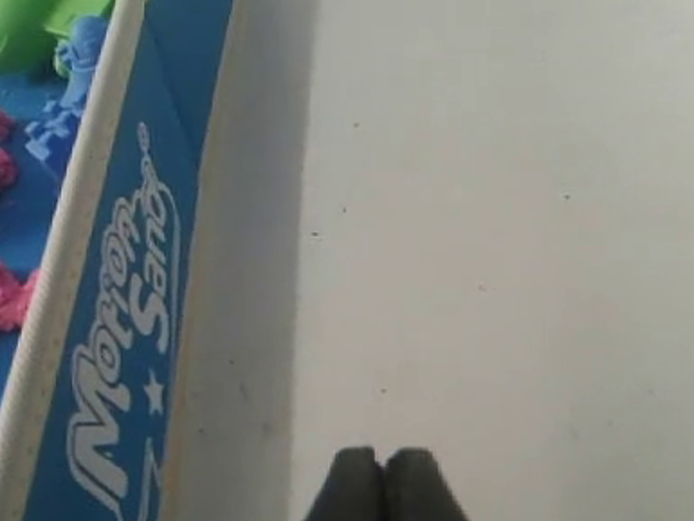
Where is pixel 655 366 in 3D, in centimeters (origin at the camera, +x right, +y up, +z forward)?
(9.1, -3.1, 25.9)

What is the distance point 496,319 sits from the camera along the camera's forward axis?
28.0cm

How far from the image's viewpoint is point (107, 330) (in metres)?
0.22

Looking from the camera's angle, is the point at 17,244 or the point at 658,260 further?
the point at 17,244

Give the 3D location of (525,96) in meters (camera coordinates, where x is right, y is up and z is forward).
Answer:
(0.071, 0.065, 0.352)

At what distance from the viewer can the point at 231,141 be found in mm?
360

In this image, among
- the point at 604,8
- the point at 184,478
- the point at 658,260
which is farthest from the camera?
the point at 604,8

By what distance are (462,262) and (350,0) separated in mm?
175

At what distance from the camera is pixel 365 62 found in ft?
1.26

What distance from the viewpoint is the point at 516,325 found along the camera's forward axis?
0.908ft

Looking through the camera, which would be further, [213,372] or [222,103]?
[222,103]

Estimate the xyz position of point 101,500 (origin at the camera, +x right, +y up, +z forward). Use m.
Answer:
(-0.055, -0.054, 0.202)

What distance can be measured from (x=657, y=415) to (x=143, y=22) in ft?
0.62

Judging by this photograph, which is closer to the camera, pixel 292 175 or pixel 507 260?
pixel 507 260

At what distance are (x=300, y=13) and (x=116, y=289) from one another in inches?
9.03

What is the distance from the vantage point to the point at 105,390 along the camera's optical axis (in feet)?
0.70

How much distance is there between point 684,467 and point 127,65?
7.42 inches

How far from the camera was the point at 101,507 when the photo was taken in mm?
202

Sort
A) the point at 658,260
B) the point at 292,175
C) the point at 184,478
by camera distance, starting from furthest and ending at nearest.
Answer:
the point at 292,175, the point at 658,260, the point at 184,478

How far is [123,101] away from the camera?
0.804 feet

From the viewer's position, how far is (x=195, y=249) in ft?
1.05

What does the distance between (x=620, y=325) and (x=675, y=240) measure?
4.0 cm

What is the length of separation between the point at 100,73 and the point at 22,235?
128mm
